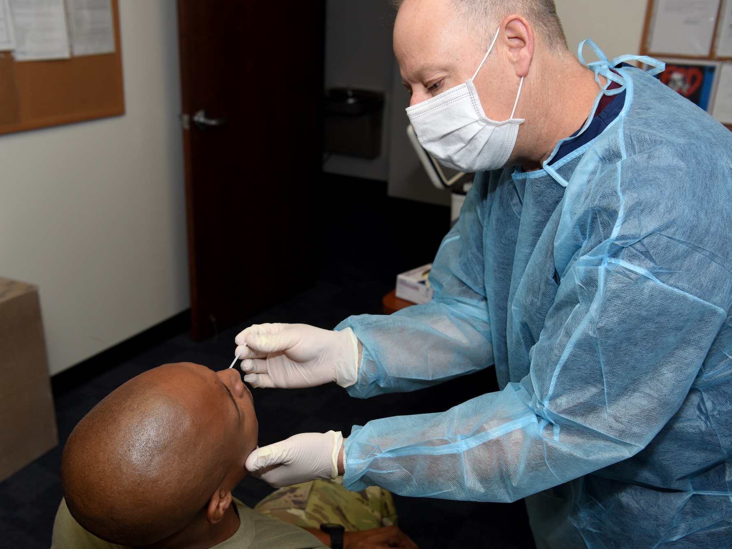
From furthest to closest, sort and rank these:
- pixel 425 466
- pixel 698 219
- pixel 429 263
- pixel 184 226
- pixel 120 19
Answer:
pixel 429 263 → pixel 184 226 → pixel 120 19 → pixel 425 466 → pixel 698 219

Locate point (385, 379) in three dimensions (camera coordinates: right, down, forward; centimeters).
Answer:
(4, 19, 113)

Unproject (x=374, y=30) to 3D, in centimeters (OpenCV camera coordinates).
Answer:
(6, -192, 493)

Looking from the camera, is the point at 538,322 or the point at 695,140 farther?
the point at 538,322

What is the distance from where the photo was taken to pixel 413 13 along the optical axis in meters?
0.88

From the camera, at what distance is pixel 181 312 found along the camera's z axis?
2986 millimetres

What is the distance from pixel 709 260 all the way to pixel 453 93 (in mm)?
409

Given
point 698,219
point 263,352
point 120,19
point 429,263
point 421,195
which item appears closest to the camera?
point 698,219

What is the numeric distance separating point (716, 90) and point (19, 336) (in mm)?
2552

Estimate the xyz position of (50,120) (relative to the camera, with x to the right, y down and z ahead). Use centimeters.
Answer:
(-111, -54, 217)

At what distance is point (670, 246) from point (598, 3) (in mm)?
1890

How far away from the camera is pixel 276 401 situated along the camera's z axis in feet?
8.20

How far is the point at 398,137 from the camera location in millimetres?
5017

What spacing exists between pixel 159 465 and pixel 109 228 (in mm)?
1861

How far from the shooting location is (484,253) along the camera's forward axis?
114cm

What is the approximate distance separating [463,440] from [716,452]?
343 millimetres

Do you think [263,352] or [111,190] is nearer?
[263,352]

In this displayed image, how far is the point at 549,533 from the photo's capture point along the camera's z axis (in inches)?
45.0

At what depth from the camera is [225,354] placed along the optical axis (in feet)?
9.26

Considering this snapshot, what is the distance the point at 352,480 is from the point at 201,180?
6.44 ft

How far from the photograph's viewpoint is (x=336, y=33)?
5132 millimetres

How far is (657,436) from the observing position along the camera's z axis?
87cm
